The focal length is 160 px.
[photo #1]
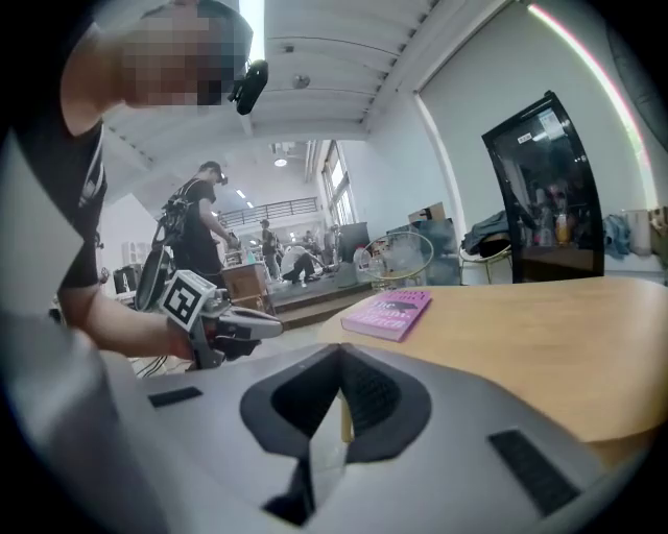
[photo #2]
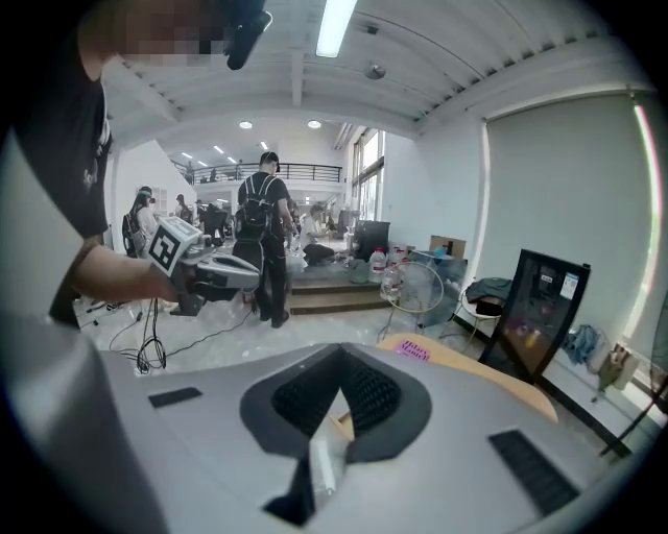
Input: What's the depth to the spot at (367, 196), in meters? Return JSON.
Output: {"answer_m": 5.00}
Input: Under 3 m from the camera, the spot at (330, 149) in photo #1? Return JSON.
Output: {"answer": false}
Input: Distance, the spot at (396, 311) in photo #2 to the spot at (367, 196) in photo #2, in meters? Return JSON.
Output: {"answer_m": 4.21}
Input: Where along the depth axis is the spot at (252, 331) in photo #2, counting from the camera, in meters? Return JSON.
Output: {"answer_m": 1.41}
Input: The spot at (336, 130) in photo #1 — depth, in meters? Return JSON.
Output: {"answer_m": 2.18}
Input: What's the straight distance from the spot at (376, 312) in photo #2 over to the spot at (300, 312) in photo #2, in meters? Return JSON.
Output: {"answer_m": 0.94}
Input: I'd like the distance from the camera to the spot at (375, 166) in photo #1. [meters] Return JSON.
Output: {"answer_m": 2.50}
